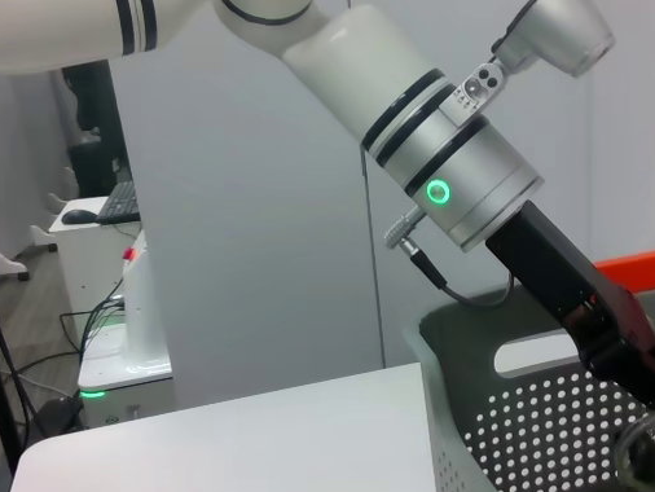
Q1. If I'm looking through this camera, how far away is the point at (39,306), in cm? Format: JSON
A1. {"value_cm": 296.0}

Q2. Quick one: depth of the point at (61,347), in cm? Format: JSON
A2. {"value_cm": 257.9}

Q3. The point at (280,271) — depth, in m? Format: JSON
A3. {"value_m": 0.802}

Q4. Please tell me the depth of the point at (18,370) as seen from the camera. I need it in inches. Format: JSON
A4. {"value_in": 96.6}

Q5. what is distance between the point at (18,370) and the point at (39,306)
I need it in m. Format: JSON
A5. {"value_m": 0.545}

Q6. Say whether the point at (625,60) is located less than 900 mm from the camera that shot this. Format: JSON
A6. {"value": true}

